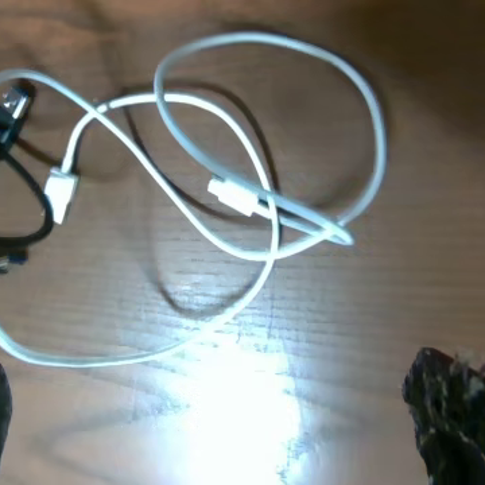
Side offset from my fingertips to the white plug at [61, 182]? Roughly 7.1 centimetres left.
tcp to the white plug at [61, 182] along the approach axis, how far The white plug at [61, 182] is 14.5 centimetres ahead.
